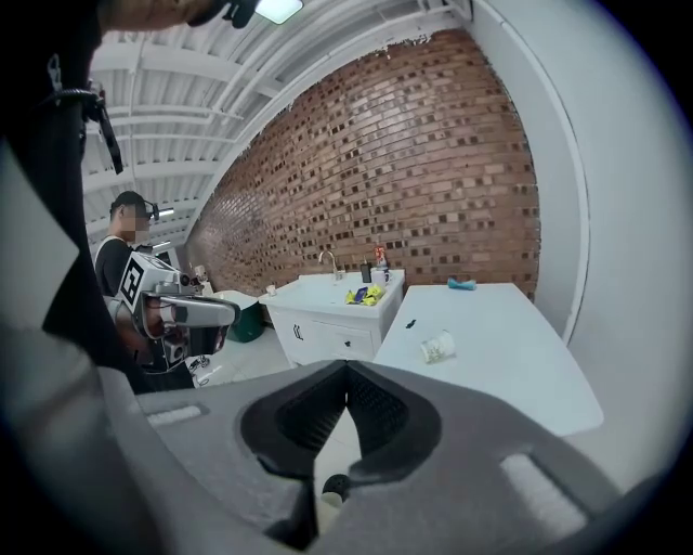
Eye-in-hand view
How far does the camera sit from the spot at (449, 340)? About 38.5cm.
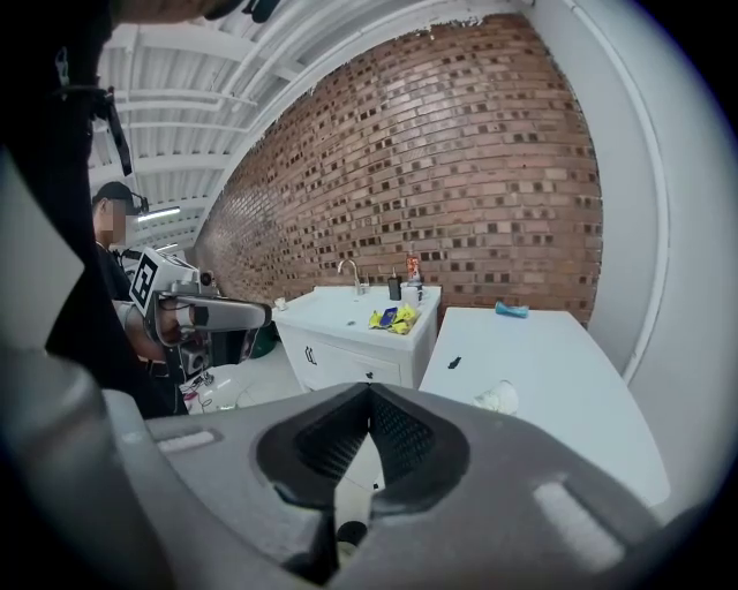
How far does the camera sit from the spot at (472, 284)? About 82.9cm.
